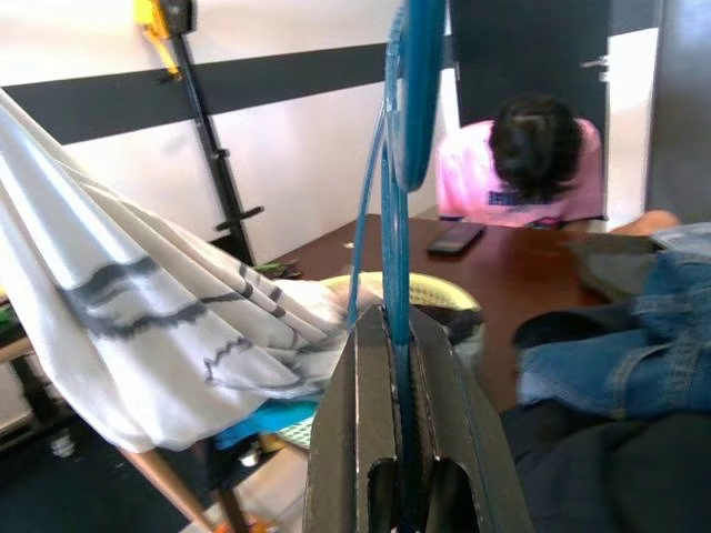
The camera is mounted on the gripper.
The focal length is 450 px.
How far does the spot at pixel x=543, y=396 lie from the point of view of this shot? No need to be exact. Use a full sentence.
Seen from the camera, the spot at pixel x=543, y=396 lies at a depth of 37cm.

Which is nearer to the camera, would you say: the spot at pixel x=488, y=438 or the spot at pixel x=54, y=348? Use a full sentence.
Of the spot at pixel x=488, y=438 and the spot at pixel x=54, y=348, the camera is closer to the spot at pixel x=488, y=438.

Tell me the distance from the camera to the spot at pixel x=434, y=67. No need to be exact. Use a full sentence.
The spot at pixel x=434, y=67 appears at a camera distance of 6cm.

